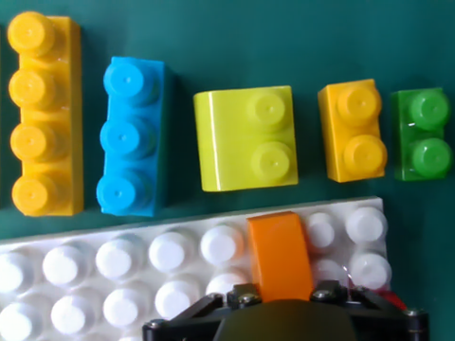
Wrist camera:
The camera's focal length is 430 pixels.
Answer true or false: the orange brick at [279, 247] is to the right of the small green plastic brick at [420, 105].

False

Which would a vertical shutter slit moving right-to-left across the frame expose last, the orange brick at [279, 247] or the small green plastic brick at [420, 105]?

The orange brick

